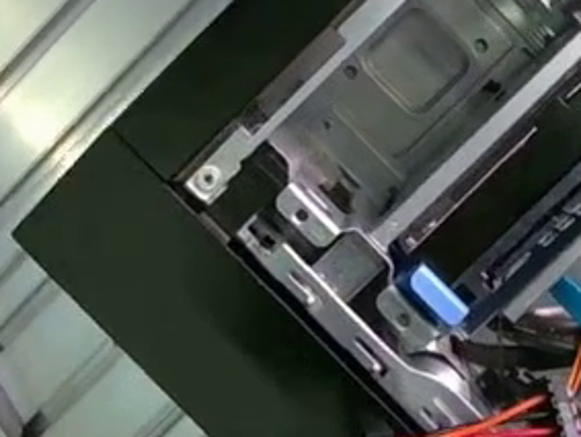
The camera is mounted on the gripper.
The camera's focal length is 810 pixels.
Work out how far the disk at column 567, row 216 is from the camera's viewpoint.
~0.202 m
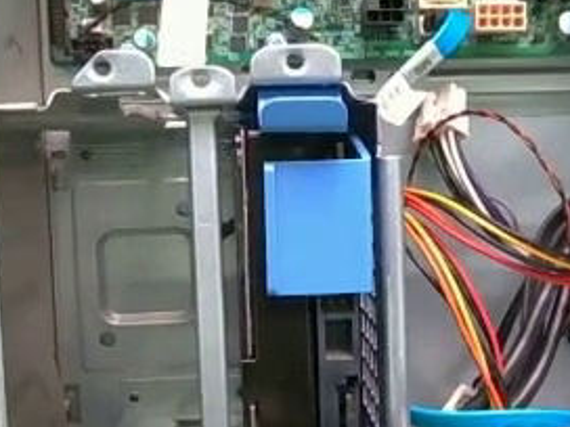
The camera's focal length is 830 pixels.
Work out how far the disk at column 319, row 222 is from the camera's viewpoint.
~0.161 m
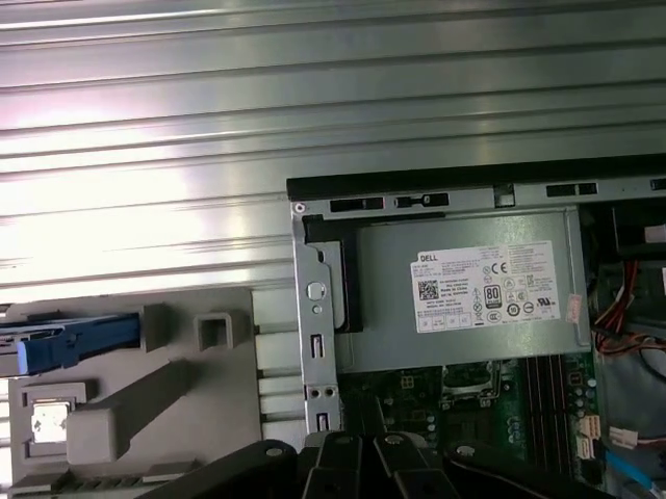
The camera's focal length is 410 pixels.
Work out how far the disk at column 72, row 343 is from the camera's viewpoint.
~0.241 m
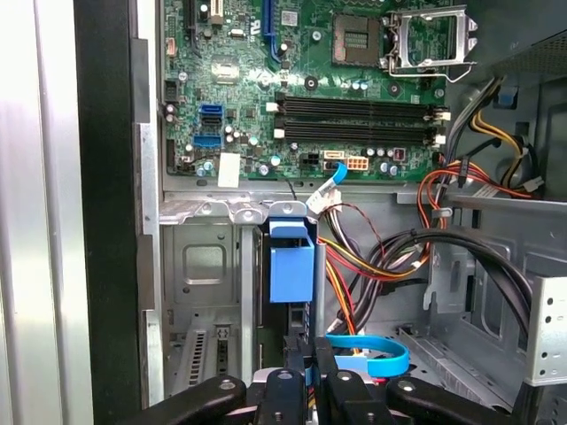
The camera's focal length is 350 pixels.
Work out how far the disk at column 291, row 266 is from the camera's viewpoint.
~0.165 m
